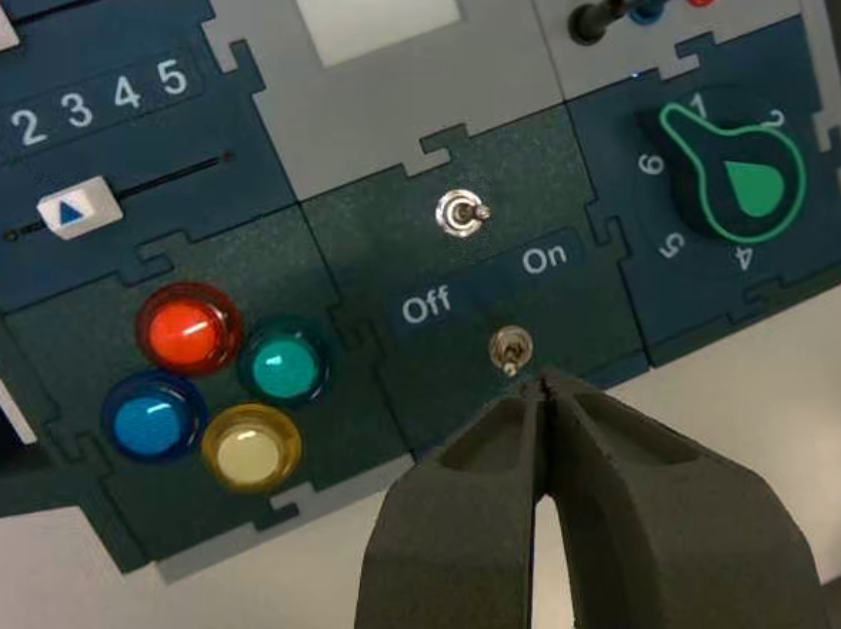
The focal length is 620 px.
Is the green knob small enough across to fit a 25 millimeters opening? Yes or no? no
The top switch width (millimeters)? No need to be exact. My estimate is 18 millimeters.
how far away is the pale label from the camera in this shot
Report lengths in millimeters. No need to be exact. Around 203 millimeters.
